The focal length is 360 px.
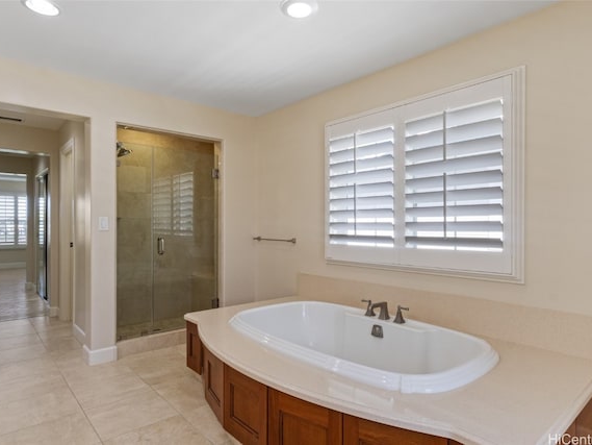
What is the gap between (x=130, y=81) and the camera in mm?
3085

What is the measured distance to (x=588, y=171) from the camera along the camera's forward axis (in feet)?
5.91

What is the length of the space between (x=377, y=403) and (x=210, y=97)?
3017mm

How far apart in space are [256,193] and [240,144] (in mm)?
563

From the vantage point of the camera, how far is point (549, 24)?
1923 millimetres

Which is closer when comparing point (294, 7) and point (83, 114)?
point (294, 7)

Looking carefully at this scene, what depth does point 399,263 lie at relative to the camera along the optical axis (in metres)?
2.58

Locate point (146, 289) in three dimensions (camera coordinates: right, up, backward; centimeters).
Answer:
(-149, -66, -359)

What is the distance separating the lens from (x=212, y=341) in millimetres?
2143

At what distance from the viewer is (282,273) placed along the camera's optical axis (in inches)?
145

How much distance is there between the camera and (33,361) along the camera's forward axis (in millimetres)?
3177

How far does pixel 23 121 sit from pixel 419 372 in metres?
4.84

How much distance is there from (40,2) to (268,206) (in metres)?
2.44

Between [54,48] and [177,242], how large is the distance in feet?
6.36

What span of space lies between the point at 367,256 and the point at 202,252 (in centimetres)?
192

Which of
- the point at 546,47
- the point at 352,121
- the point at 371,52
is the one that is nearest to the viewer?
the point at 546,47

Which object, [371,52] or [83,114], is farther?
[83,114]

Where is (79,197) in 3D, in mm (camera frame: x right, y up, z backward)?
(-2154, 248, -3611)

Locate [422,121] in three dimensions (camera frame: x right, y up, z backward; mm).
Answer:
(866, 688, -2442)

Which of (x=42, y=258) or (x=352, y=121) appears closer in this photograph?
(x=352, y=121)

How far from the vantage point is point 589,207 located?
1.80 meters

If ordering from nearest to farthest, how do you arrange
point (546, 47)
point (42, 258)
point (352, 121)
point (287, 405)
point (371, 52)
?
point (287, 405)
point (546, 47)
point (371, 52)
point (352, 121)
point (42, 258)

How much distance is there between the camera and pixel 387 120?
267cm
